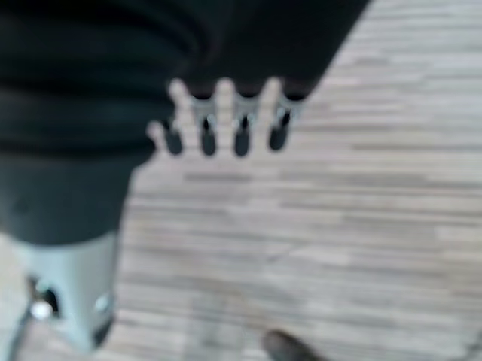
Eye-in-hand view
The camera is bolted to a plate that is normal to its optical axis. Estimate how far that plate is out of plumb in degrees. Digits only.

63

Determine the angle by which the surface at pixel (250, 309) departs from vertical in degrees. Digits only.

90

